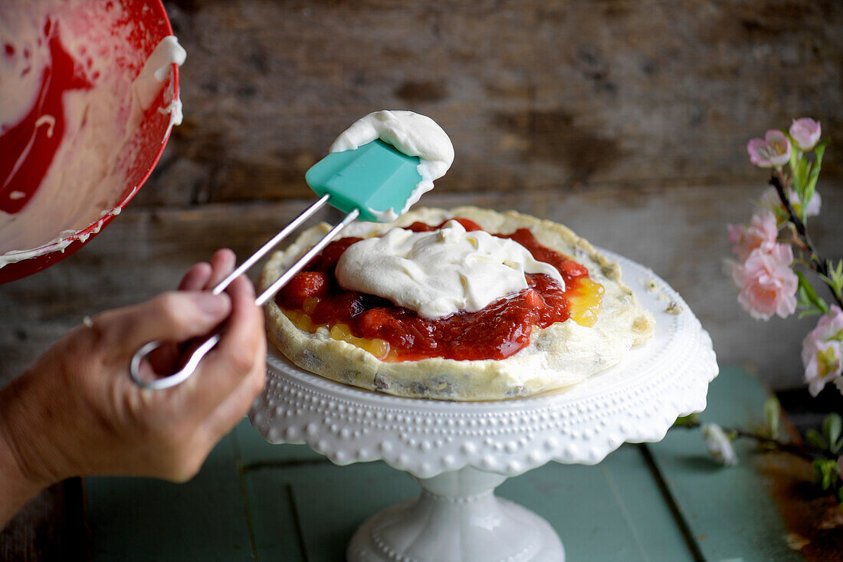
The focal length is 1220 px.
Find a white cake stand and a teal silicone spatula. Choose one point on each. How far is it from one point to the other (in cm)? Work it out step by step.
White cake stand: pixel (492, 437), depth ≈ 68.9 cm
Teal silicone spatula: pixel (336, 188), depth ≈ 72.8 cm
Difference in the image plane ≈ 17.0 cm
Depth difference = 72.8 − 68.9 = 3.9 cm
Distance = √(difference in the image plane² + depth difference²) = √(17.0² + 3.9²) = 17.4 cm
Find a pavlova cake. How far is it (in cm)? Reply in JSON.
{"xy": [448, 294], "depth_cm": 74.0}
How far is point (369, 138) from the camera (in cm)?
77.9
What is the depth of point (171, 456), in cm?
62.0
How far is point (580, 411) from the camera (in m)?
0.704
